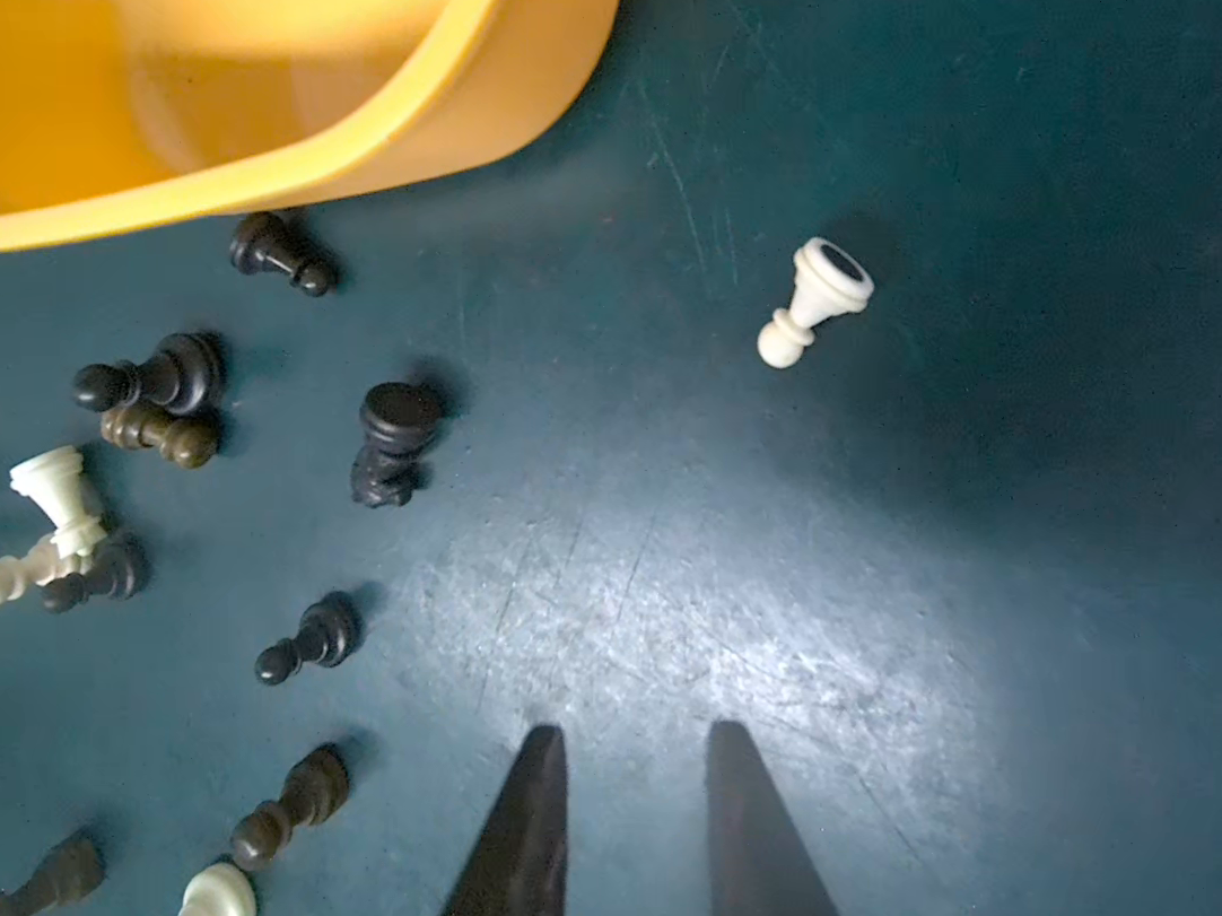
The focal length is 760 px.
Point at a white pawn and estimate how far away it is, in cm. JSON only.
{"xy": [836, 287], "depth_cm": 14.3}
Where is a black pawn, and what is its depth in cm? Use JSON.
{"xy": [323, 640], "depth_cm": 19.5}
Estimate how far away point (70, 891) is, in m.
0.23
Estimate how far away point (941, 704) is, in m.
0.15
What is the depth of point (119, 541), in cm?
22.6
